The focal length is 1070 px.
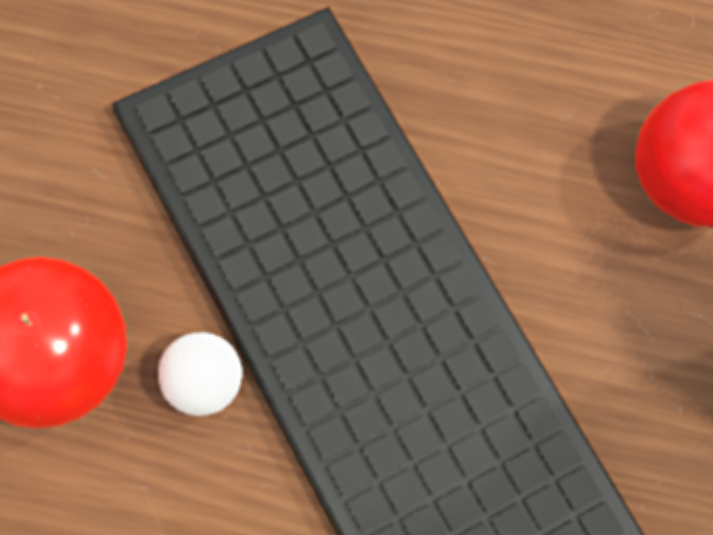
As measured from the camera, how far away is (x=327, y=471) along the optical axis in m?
0.510

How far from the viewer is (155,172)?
1.779 ft

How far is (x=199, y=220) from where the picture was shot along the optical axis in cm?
53.5

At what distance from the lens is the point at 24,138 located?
553mm

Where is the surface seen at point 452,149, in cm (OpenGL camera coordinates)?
(5.1, 6.3, -58.3)

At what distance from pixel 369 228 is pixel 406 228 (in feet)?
0.064

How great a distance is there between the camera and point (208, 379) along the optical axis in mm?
490

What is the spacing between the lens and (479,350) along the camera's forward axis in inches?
21.11

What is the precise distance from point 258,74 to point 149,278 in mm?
123

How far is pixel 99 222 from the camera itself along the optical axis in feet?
1.788

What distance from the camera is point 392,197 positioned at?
552mm

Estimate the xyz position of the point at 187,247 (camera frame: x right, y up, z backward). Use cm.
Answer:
(-8.6, 1.0, -53.8)

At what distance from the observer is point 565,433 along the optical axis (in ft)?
1.732

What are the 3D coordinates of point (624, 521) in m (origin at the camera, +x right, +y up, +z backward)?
(0.127, -0.122, -0.522)
